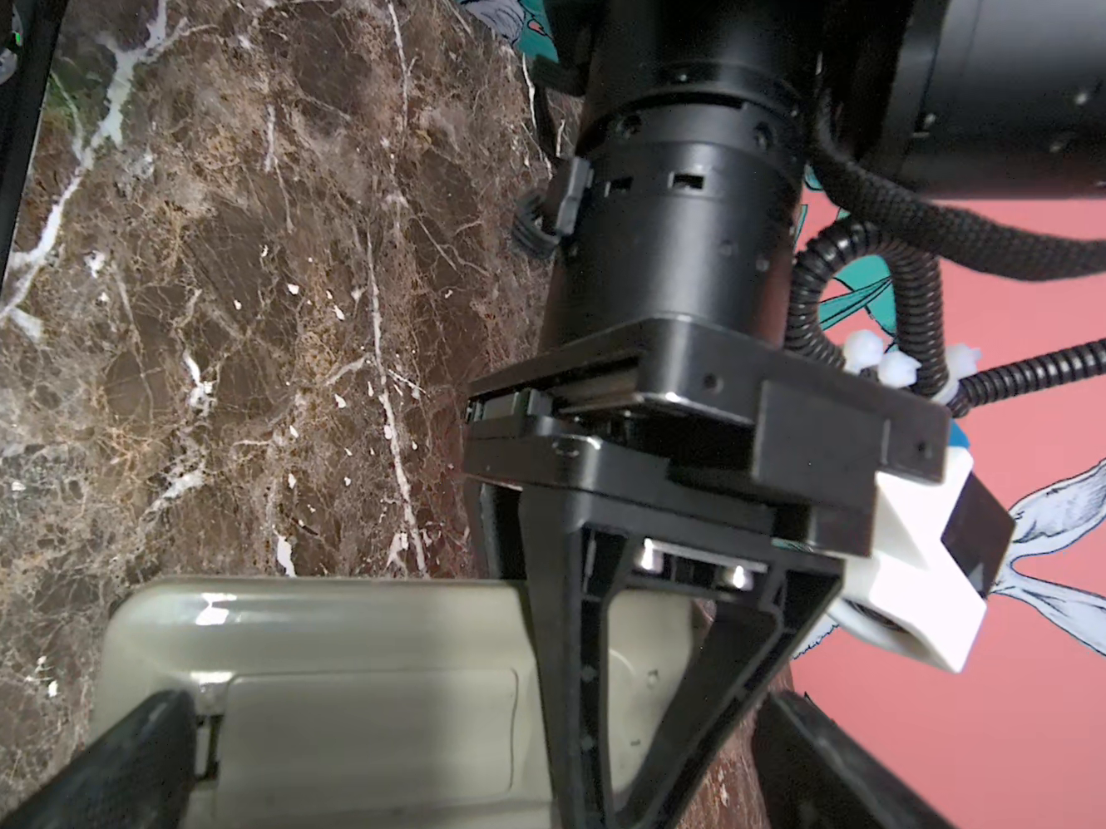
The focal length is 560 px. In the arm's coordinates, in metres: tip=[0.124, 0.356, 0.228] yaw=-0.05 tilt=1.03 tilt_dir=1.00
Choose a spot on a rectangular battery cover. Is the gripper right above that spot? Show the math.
Rectangular battery cover: at (369, 742)
Where the gripper would land: (408, 715)
Offset right in the image ≈ -0.006 m
Offset up in the image ≈ -0.004 m
Image right, in the arm's axes = (cos(yaw), sin(yaw)) = (cos(-0.05), sin(-0.05)) = (0.999, -0.050)
Image up, in the arm's axes = (-sin(yaw), cos(yaw)) = (0.050, 0.999)
Move = offset right × image right + offset up × image up = -0.006 × (0.999, -0.050) + (-0.004) × (0.050, 0.999) = (-0.006, -0.004) m
Goal = tip + move = (0.124, 0.356) + (-0.006, -0.004) = (0.118, 0.352) m
Distance to move = √((-0.006)² + (-0.004)²) = 0.007 m
Lined up (within 0.02 m)? 0.007 < 0.02, so yes
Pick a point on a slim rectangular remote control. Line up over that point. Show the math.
Slim rectangular remote control: at (335, 646)
Where the gripper would land: (408, 715)
Offset right in the image ≈ -0.014 m
Offset up in the image ≈ 0.011 m
Image right, in the arm's axes = (cos(yaw), sin(yaw)) = (cos(-0.05), sin(-0.05)) = (0.999, -0.050)
Image up, in the arm's axes = (-sin(yaw), cos(yaw)) = (0.050, 0.999)
Move = offset right × image right + offset up × image up = -0.014 × (0.999, -0.050) + 0.011 × (0.050, 0.999) = (-0.013, 0.012) m
Goal = tip + move = (0.124, 0.356) + (-0.013, 0.012) = (0.111, 0.368) m
Distance to move = √((-0.013)² + 0.012²) = 0.018 m
Already lined up (within 0.02 m)? 0.018 < 0.02, so yes
